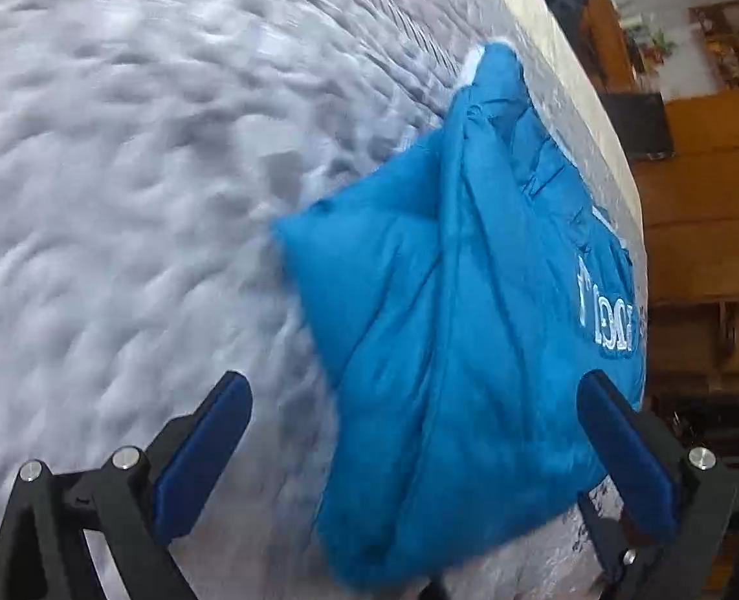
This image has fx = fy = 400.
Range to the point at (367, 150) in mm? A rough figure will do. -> Approx. 173 millimeters.
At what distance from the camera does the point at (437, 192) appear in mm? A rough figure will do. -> Approx. 159 millimeters.
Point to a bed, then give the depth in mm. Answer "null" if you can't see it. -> (87, 164), 91 millimeters
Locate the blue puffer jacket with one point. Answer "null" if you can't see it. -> (464, 359)
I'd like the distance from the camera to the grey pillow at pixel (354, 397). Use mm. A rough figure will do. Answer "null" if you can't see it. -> null
